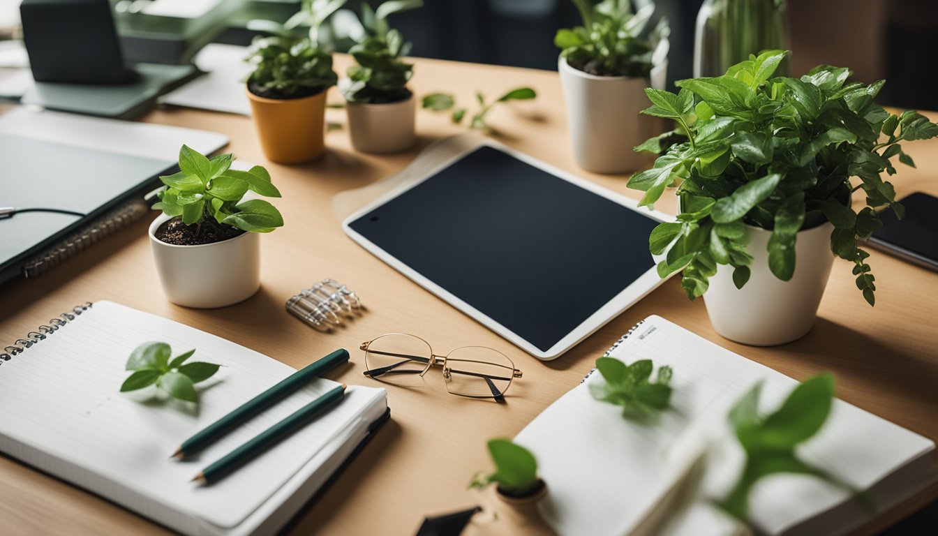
The camera is separated from the small plant cutting at (x=211, y=230) by 101.7 centimetres.
The spot at pixel (x=268, y=145) is at a depth of 124.4 centimetres.
The eyeglasses has a depth from the camera of 96.8 centimetres.
The z-distance from the camera to the loose leaf sprig at (x=777, y=435) is 72.3 centimetres.
From the viewpoint, the spot at pixel (x=271, y=93) is farther than the white ceramic pot at (x=770, y=293) by approximately 28.0 centimetres.
Of the two, the tablet and the dark green pencil at (x=259, y=403), the one nearest the camera is the dark green pencil.
In this image, the depth of the spot at pixel (x=361, y=93) is roughly 124.8 centimetres.
